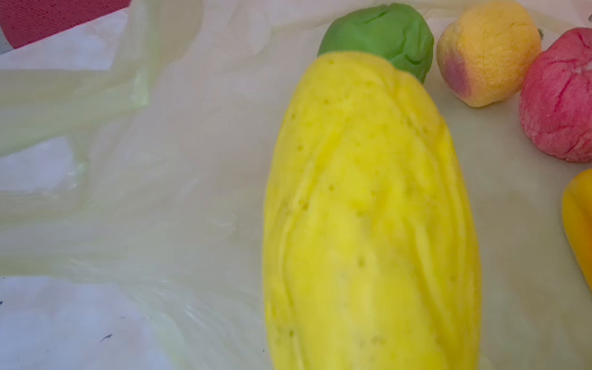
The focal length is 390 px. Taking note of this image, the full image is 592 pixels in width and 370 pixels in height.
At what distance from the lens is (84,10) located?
0.482 meters

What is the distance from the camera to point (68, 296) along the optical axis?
0.826 ft

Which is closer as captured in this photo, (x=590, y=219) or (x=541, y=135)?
(x=590, y=219)

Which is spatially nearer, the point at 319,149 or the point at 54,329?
the point at 319,149

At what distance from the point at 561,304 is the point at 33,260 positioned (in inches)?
12.07

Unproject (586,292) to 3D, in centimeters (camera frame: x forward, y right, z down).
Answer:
(18.2, 15.4, 5.4)

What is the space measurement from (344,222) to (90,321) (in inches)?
8.59

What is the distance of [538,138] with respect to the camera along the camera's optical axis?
0.222 meters

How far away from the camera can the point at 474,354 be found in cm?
6.6

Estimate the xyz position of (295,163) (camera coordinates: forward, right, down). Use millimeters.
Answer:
(75, 1, -4)

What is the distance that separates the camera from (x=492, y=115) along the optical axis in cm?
26.3

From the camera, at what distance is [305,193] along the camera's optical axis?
7.1 centimetres

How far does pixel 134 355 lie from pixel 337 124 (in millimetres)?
196

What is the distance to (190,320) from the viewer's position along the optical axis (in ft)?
0.740

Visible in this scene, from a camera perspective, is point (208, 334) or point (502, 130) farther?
point (502, 130)

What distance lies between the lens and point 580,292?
18.2cm

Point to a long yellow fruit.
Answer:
(368,277)

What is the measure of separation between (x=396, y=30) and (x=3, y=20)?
1.376ft
